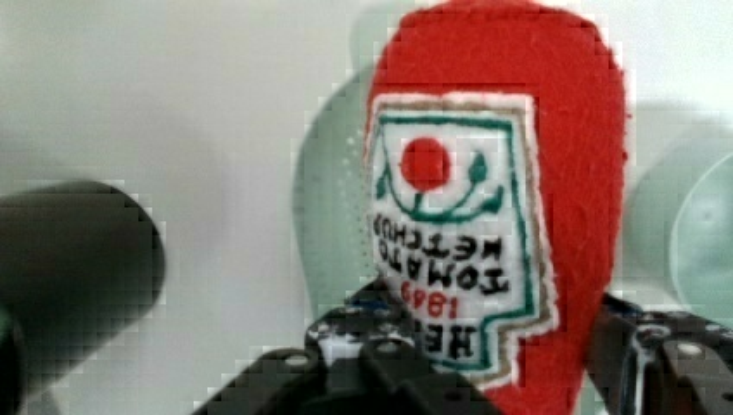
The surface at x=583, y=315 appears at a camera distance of 5.2in.
